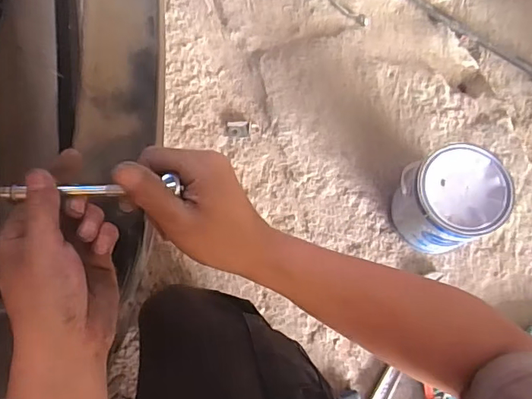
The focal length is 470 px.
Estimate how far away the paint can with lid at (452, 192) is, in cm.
82.4
